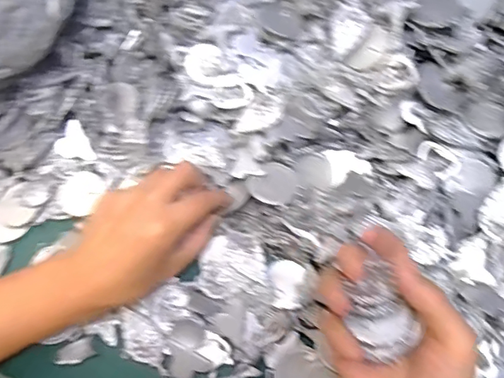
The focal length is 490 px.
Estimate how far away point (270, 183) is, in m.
0.39
